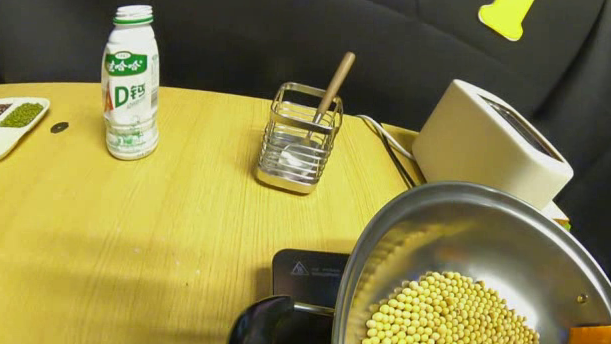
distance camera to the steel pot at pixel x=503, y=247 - 9.0 in
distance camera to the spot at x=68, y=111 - 15.7 in
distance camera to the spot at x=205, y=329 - 8.4 in
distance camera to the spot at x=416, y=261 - 8.7 in
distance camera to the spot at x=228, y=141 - 16.8 in
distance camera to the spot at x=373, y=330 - 7.0 in
